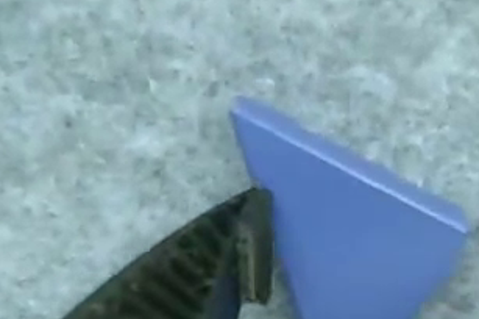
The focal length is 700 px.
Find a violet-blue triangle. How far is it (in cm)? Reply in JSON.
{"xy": [347, 249], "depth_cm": 11.9}
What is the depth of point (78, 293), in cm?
13.5
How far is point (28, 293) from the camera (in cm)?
13.5
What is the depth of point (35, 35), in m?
0.122
